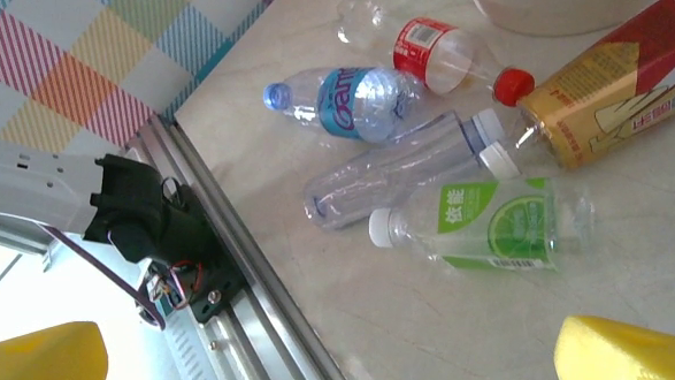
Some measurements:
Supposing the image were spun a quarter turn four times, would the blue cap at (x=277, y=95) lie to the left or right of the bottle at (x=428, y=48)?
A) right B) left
B) left
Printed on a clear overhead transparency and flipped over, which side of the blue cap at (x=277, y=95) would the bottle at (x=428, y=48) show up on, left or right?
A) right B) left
B) left
